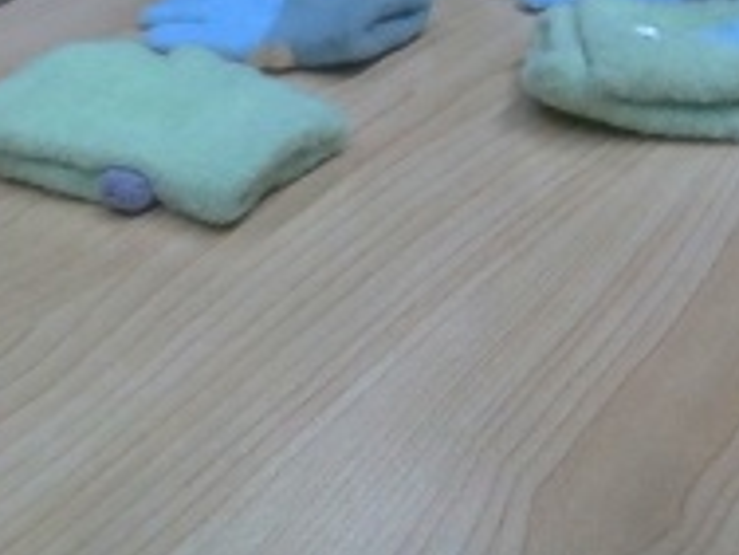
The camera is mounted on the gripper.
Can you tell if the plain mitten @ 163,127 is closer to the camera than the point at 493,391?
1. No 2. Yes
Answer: 1
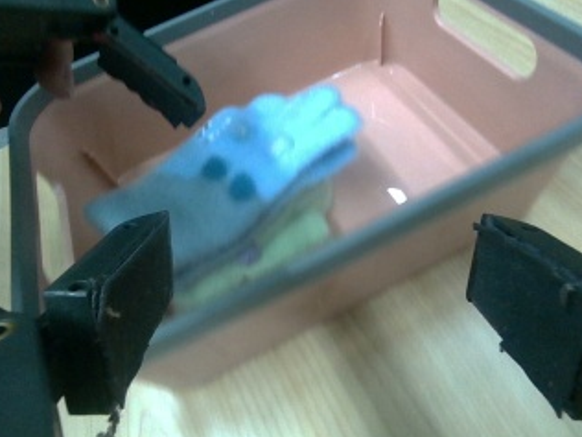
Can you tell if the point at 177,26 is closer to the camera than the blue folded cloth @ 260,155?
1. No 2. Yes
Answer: 1
